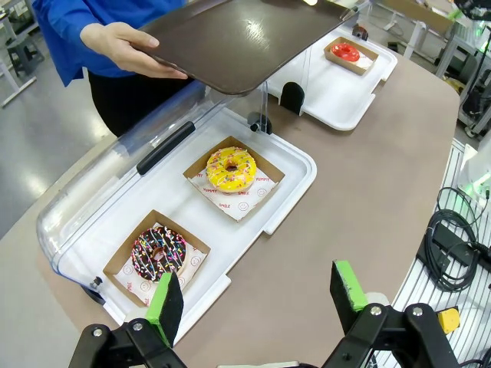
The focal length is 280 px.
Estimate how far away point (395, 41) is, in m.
2.530
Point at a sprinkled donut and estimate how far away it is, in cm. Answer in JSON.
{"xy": [159, 249], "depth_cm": 42.1}
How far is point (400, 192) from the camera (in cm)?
52.8
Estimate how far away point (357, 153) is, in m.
0.572
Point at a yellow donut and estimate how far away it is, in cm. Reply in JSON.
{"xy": [231, 166], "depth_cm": 51.7}
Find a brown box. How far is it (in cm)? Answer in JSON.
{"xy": [113, 267], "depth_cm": 42.2}
